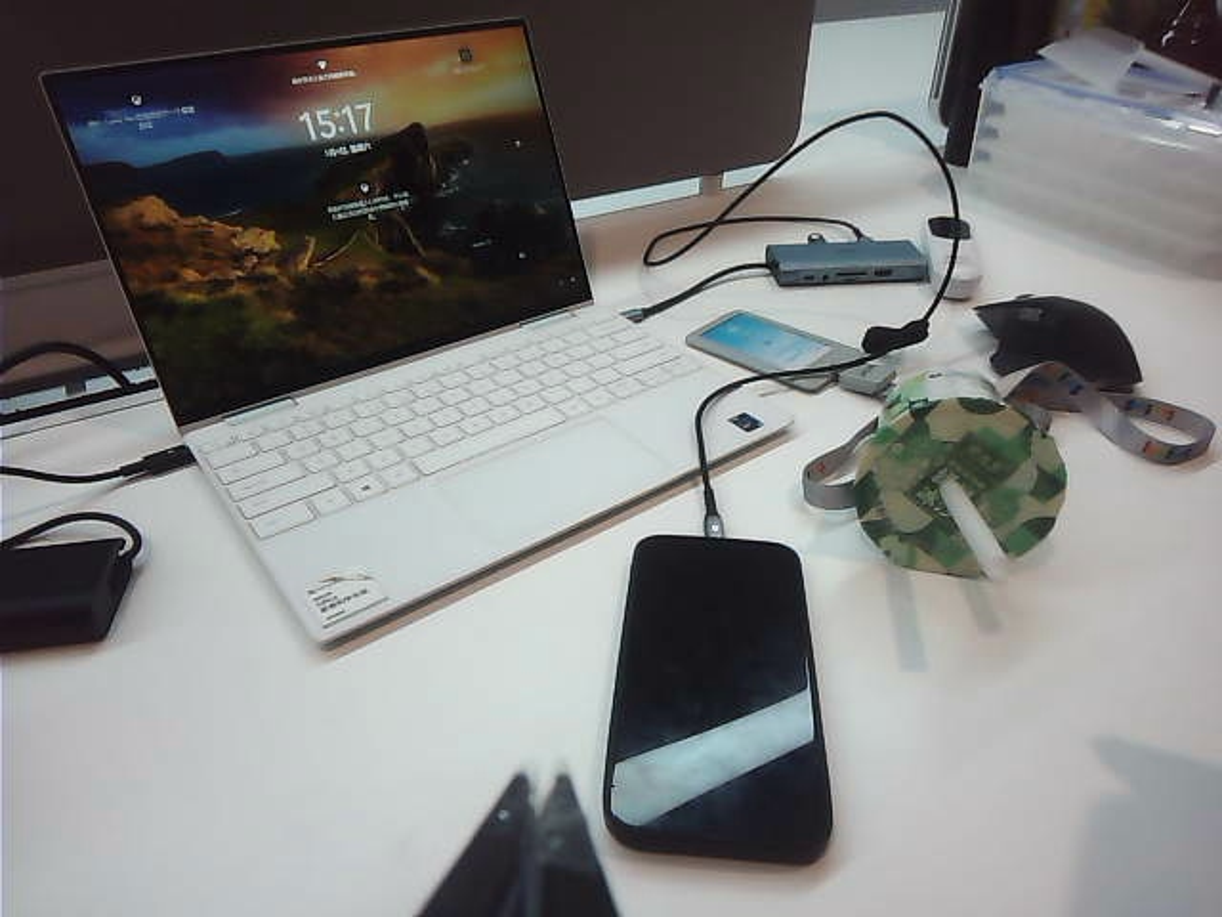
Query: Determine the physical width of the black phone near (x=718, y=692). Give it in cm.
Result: Close to 8.0 centimeters.
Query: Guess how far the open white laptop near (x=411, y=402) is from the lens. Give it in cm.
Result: The open white laptop near (x=411, y=402) sits about 53.4 centimeters away.
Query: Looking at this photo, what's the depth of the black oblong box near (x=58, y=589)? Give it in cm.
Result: The black oblong box near (x=58, y=589) sits about 38.0 centimeters away.
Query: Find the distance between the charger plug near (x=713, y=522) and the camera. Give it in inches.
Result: Looks like 17.4 inches.
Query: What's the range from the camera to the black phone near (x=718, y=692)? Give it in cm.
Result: Roughly 34.8 centimeters.
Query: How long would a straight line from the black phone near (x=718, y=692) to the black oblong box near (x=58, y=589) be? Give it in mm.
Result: Around 289 millimeters.
